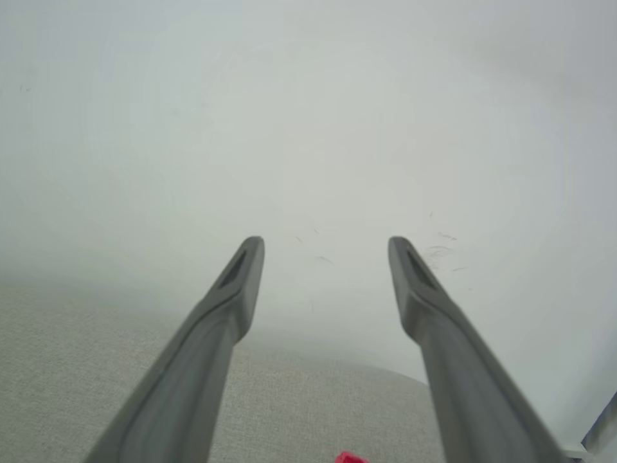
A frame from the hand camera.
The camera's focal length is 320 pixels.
the spot at pixel (191,217) range from camera: 57.0 cm
the spot at pixel (592,273) distance from viewpoint: 56.9 cm
the spot at pixel (592,273) to the spot at pixel (87,121) straight line: 95.8 cm
depth reading for the spot at pixel (87,121): 53.0 cm
camera range gap the spot at pixel (50,285) over the spot at pixel (115,54): 12.7 cm
lens-to-spot at pixel (243,40) distance: 48.0 cm
the spot at pixel (537,174)–the spot at pixel (191,217) distance: 61.3 cm
